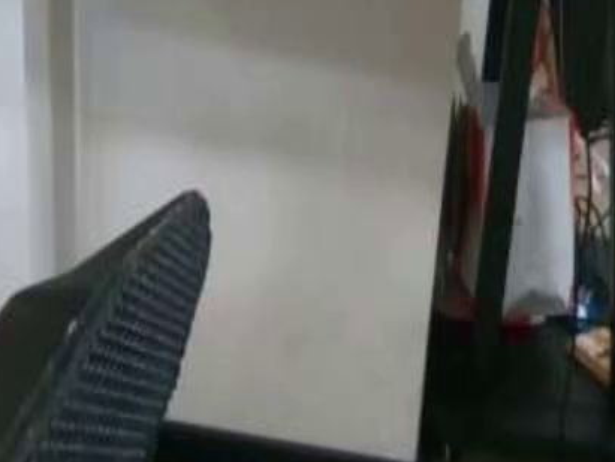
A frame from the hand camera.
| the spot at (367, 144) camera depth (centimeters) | 86.7 |
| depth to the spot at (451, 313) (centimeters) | 118.1 |
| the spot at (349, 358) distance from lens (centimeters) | 94.6 |
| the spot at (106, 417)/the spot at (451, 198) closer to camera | spot at (106, 417) |
